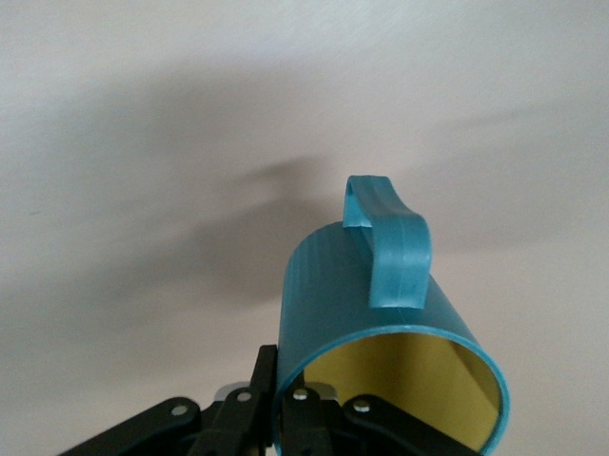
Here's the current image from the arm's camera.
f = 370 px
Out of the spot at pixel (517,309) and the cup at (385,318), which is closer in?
the cup at (385,318)
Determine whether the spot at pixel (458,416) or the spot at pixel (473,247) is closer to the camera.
the spot at pixel (458,416)
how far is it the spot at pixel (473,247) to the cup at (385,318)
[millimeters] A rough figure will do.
214 mm
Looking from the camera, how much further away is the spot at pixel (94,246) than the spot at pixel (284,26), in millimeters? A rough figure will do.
61 mm
